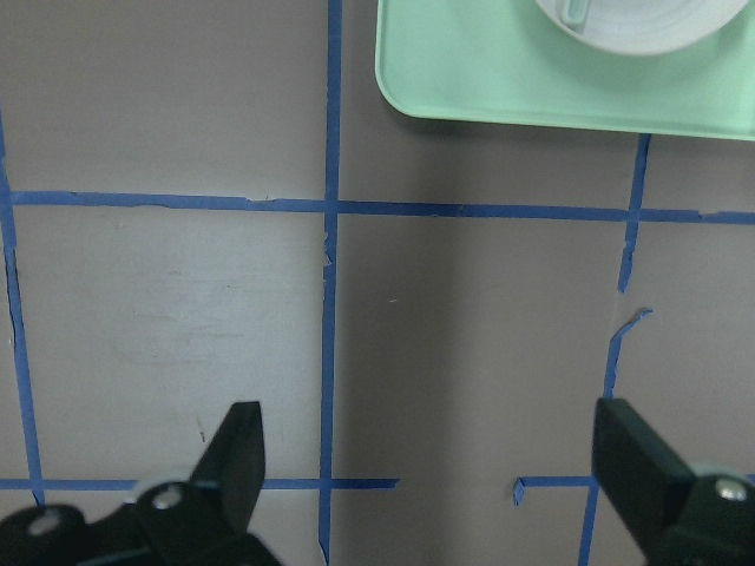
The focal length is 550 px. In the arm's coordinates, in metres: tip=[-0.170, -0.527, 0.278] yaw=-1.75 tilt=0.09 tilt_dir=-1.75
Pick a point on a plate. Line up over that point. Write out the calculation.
Plate: pixel (617, 26)
Where the gripper would land: (378, 259)
Gap right in the picture ≈ 0.173 m
Gap up in the picture ≈ 0.166 m
Picture right, in the arm's axes = (cos(yaw), sin(yaw)) = (cos(-1.75), sin(-1.75)) = (-0.178, -0.984)
Picture up, in the arm's axes = (-sin(yaw), cos(yaw)) = (0.984, -0.178)
Move = gap right × picture right + gap up × picture up = 0.173 × (-0.178, -0.984) + 0.166 × (0.984, -0.178) = (0.133, -0.200) m
New position = tip + move = (-0.170, -0.527) + (0.133, -0.200) = (-0.037, -0.727) m
Distance to move = √(0.133² + (-0.200)²) = 0.240 m
Already lined up (within 0.02 m)? 0.240 ≥ 0.02, so no
